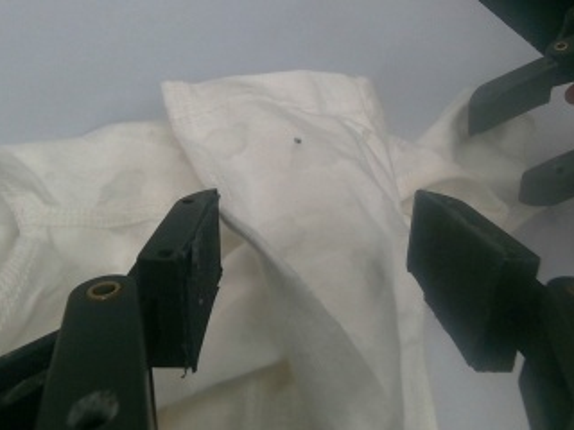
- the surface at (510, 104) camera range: 18.8 centimetres
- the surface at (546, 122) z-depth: 30.5 centimetres
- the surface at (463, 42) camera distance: 30.4 centimetres
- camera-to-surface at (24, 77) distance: 15.5 centimetres
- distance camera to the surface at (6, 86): 15.1 centimetres
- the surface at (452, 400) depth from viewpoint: 18.2 centimetres
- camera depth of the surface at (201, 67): 19.1 centimetres
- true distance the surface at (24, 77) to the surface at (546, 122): 34.3 centimetres
